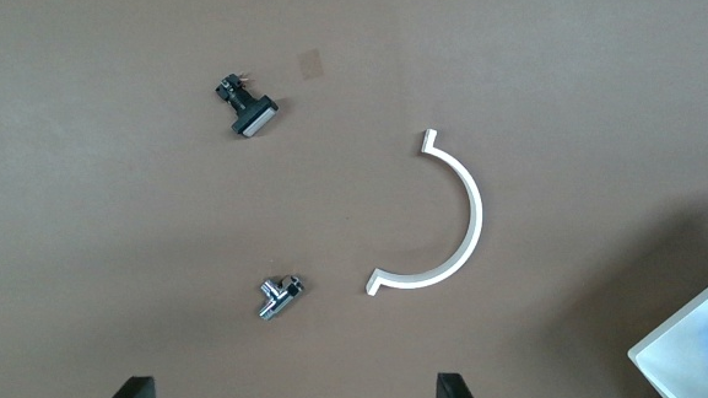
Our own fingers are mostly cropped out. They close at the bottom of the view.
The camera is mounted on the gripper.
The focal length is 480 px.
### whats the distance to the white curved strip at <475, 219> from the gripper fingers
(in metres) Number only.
0.402

